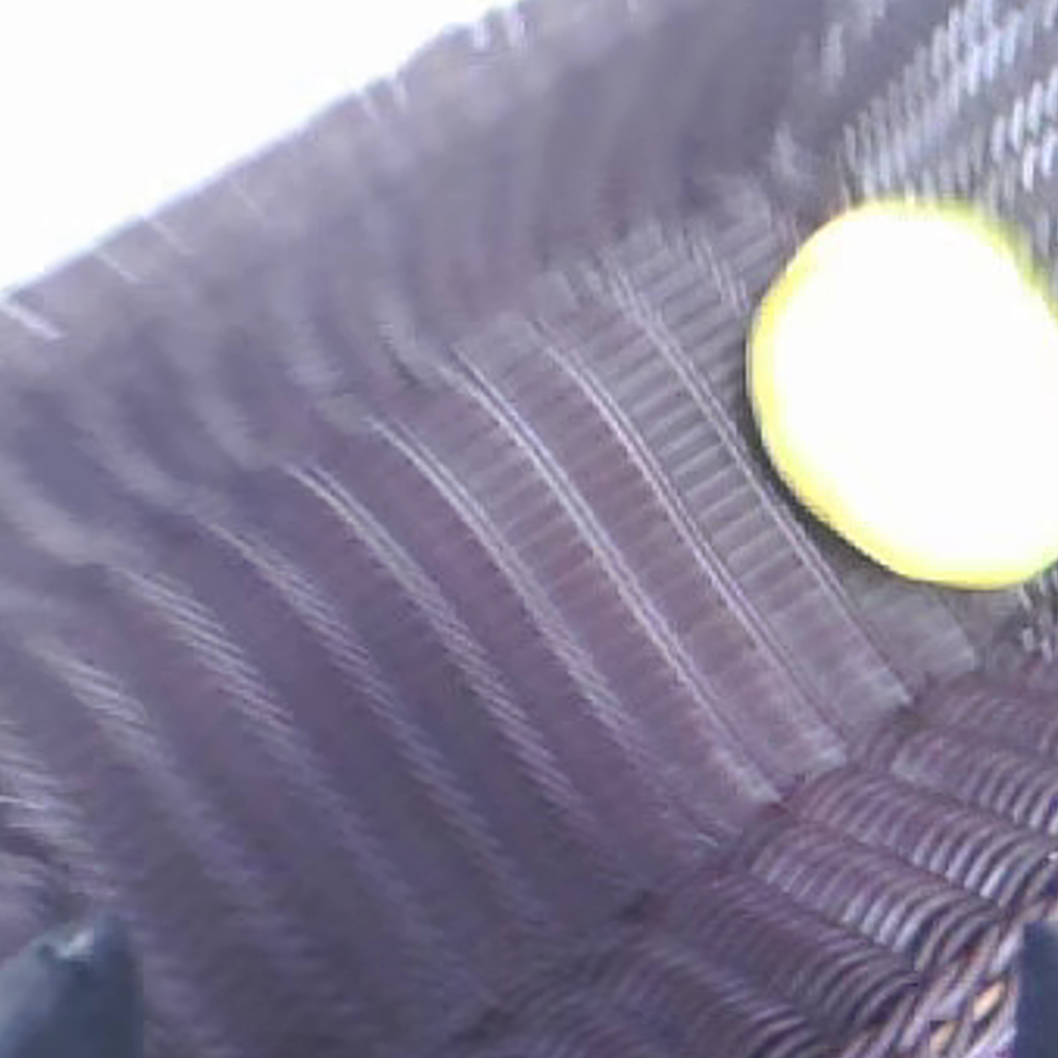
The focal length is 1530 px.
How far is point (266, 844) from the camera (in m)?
0.369
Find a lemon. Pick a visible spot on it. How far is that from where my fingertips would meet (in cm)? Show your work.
Where the fingertips would meet: pixel (572, 1024), depth ≈ 12.0 cm
Lemon: pixel (922, 376), depth ≈ 38.5 cm
Ahead = object depth - fingertip depth = 38.5 - 12.0 = 26.5 cm
Right of the fingertips ≈ 9.3 cm
Down from the fingertips ≈ -9.3 cm
Straight-line distance = sqrt(ahead^2 + right^2 + down^2) = sqrt(26.5^2 + 9.3^2 + (-9.3)^2) = 29.6 cm
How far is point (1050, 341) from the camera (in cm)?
38.2
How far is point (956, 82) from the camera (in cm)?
36.7
